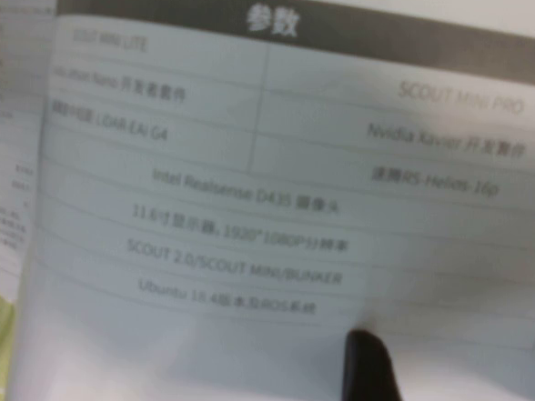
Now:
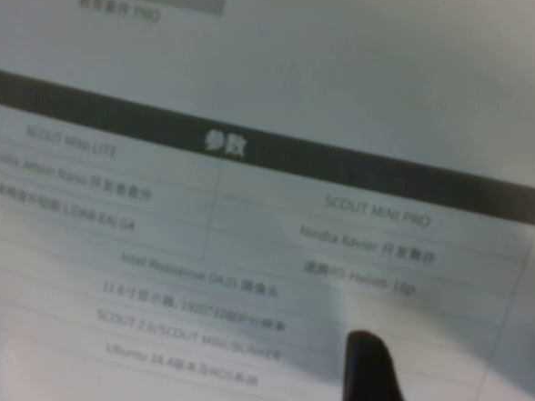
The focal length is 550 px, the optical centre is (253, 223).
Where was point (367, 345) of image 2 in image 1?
on the gripper
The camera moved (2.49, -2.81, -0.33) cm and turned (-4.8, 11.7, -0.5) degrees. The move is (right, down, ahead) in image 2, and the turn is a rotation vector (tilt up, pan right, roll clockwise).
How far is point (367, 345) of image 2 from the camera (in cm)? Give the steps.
Match in image 1: it moves with the camera, so can't triangulate
Estimated depth ≈ 10.7 cm
